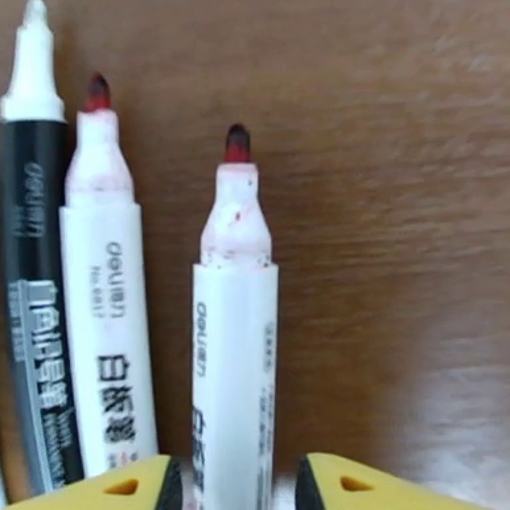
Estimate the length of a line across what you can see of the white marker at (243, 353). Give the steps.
Actual span ≈ 1.4 cm
Endpoints: (193, 352), (275, 354)
Apparent span = √((275 - 193)² + (354 - 352)²) = 82 px
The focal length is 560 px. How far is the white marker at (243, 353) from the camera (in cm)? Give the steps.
Distance = focal length · actual span / apparent span = 560 · 1.4 / 82 = 9.6 cm
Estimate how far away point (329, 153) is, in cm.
10.7
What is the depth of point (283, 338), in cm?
10.9
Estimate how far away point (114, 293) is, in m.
0.098
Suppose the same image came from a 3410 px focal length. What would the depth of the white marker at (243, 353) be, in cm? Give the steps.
Distance = focal length · actual span / apparent span = 3410 · 1.4 / 82 = 58.2 cm
